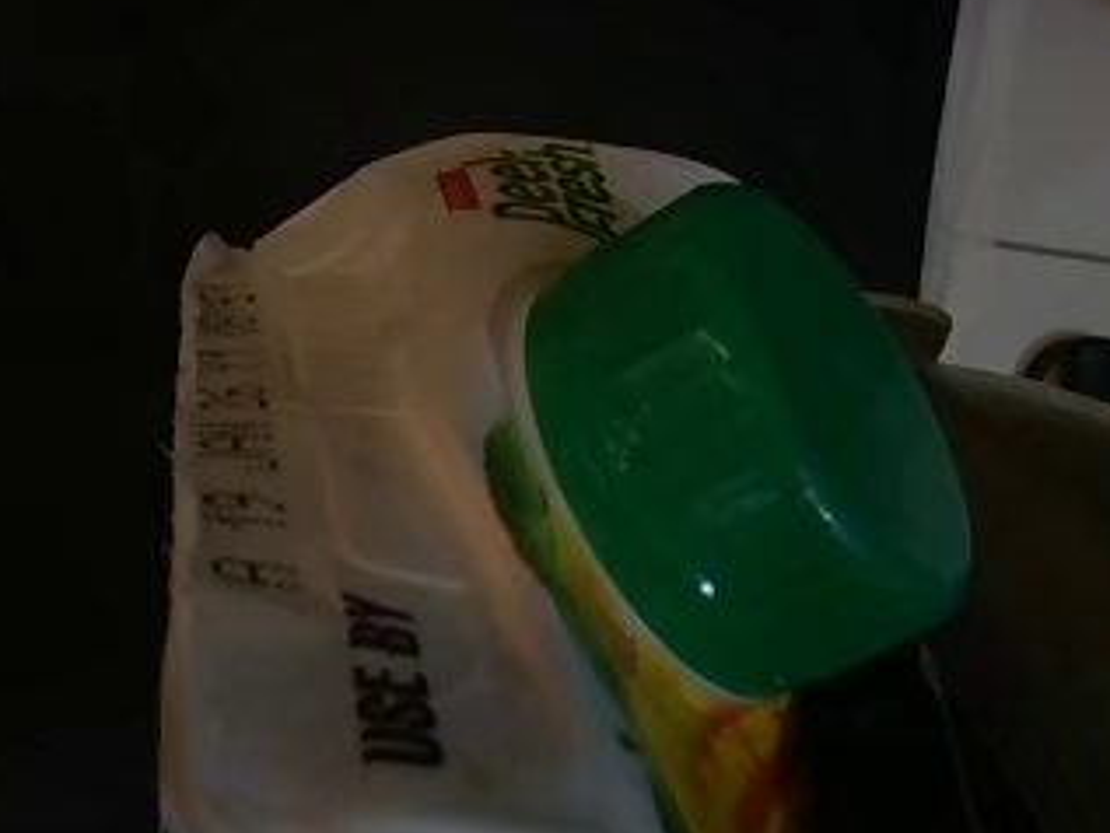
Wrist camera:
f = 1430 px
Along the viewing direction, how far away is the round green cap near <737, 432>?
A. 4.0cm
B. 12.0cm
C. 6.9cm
C

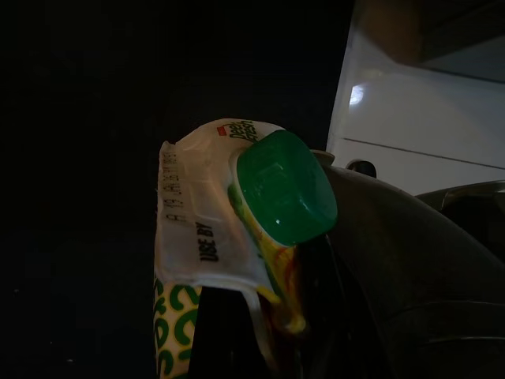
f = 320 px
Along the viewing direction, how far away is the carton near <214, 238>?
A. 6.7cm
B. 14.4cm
A

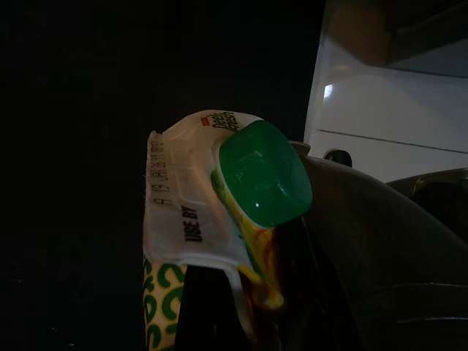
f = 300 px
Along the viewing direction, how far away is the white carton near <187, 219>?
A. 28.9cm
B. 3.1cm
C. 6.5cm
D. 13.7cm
C

